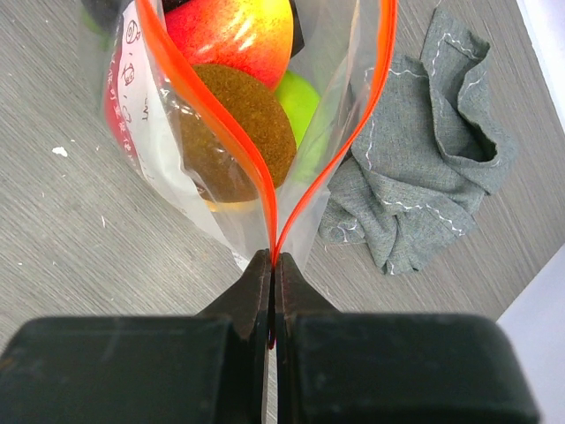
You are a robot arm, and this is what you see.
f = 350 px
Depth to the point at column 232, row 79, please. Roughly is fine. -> ~15 cm.
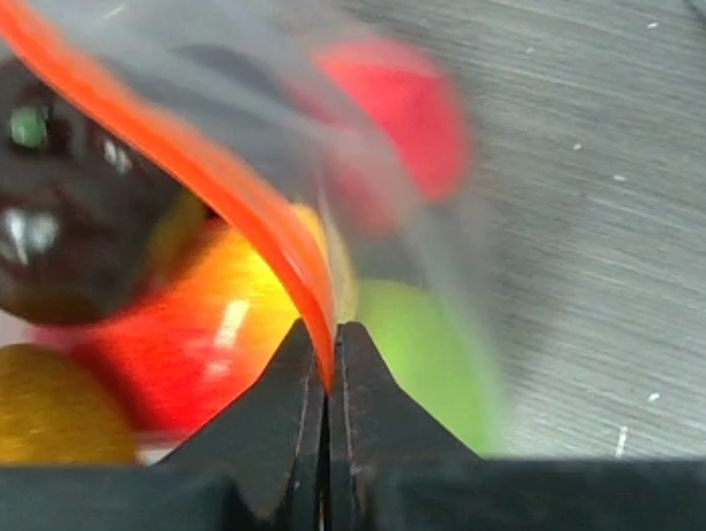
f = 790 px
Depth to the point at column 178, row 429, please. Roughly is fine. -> ~19 cm.
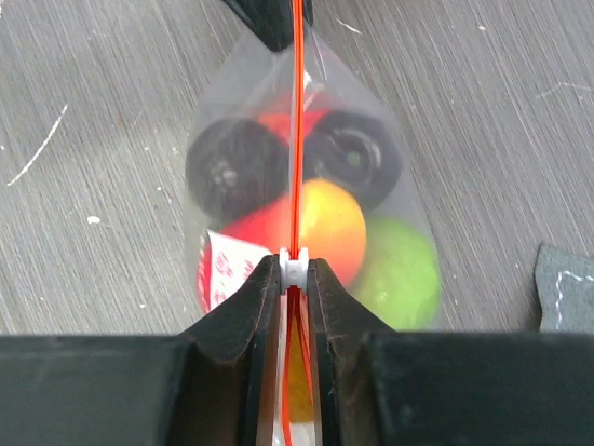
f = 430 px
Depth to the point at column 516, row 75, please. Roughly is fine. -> ~38 cm.
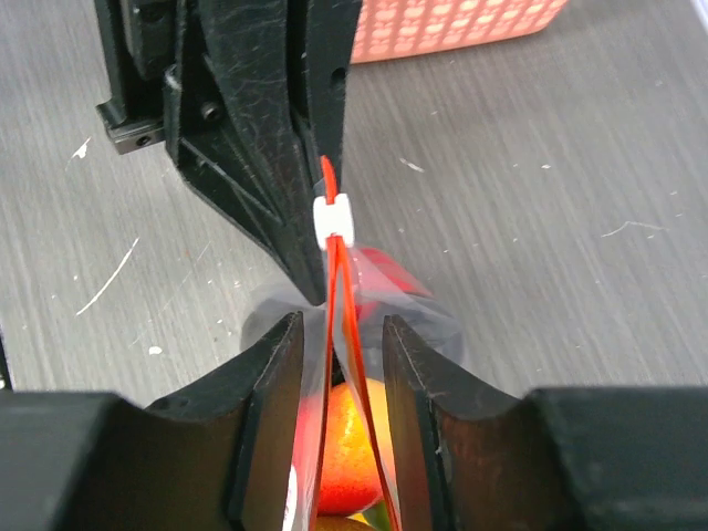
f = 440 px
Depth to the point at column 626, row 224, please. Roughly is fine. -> ~39 cm.
